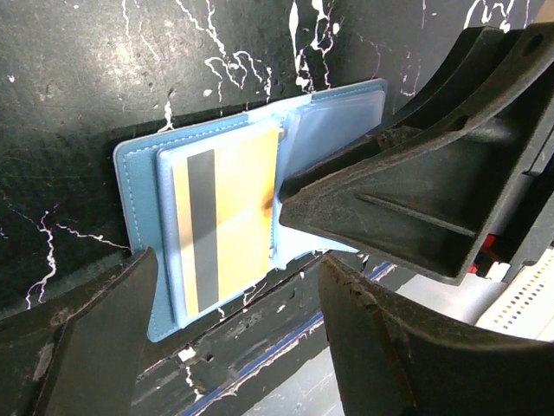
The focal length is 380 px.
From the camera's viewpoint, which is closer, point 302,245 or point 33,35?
point 33,35

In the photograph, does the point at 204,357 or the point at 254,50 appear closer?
the point at 254,50

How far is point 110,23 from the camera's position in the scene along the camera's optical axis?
0.113 meters

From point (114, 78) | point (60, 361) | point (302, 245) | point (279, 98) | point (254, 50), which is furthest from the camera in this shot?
point (302, 245)

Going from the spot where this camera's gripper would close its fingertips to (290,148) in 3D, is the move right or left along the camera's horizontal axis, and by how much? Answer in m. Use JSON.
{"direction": "right", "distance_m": 0.023}

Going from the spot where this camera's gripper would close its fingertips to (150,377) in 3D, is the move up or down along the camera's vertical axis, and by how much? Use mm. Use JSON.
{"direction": "down", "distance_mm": 80}

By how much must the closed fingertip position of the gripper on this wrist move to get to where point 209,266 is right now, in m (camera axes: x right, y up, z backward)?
(-0.015, -0.009, -0.028)

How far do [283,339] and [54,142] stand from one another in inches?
8.93

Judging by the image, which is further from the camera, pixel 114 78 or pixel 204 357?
pixel 204 357

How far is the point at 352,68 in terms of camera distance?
196mm

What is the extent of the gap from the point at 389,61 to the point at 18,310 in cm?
21.7

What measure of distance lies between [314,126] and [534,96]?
0.282ft

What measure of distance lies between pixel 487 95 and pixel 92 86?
0.139m

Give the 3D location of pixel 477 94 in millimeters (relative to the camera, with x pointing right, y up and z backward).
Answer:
(75, 43, -149)

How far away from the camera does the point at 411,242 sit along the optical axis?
17.3 cm

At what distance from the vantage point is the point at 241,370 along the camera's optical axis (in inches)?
10.70

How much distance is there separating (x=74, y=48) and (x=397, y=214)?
0.139m

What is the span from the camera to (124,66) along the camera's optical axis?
0.398 ft

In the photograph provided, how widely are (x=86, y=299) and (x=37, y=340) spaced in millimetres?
29

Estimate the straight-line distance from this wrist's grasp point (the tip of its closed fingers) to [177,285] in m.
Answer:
0.038

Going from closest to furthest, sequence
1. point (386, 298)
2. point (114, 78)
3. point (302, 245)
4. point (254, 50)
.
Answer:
point (386, 298), point (114, 78), point (254, 50), point (302, 245)

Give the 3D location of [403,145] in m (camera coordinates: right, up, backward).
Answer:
(0.051, 0.025, -0.158)

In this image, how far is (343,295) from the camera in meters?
0.111

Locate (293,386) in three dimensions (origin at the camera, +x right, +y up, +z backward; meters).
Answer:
(0.014, -0.163, -0.344)

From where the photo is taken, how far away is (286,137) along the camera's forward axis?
17.7 cm

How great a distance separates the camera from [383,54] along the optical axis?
20.8 cm

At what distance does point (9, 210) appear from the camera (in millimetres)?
117
